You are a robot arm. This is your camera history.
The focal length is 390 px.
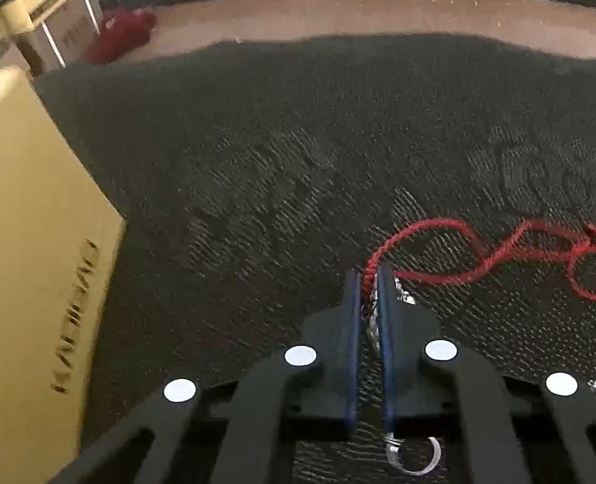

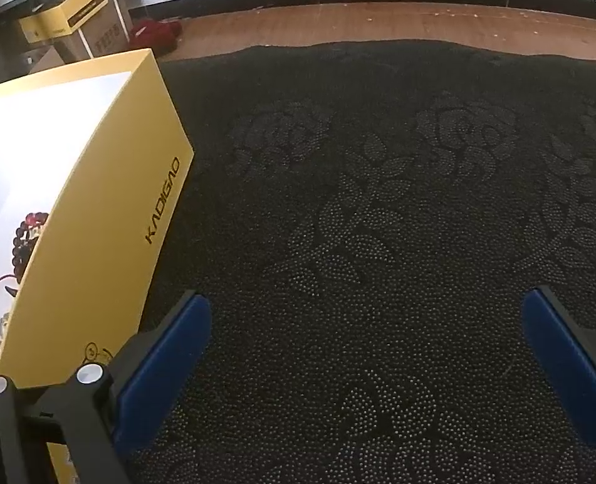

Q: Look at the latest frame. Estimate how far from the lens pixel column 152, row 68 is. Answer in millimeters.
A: 236 millimeters, roughly.
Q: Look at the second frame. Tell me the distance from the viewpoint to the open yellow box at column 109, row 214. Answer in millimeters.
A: Maybe 209 millimeters.
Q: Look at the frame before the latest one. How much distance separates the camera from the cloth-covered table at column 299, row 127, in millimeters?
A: I'd say 209 millimeters.
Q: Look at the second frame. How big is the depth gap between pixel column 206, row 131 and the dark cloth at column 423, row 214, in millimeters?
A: Around 80 millimeters deeper.
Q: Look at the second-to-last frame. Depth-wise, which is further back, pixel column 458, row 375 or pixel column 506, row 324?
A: Farther: pixel column 506, row 324
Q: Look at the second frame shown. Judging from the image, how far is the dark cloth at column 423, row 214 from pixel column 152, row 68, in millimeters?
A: It comes to 217 millimeters.
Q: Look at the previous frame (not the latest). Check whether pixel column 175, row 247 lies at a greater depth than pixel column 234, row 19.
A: no
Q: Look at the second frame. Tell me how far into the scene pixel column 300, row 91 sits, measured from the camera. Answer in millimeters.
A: Around 346 millimeters.
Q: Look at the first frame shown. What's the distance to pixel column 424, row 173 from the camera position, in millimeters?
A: Roughly 182 millimeters from the viewpoint.
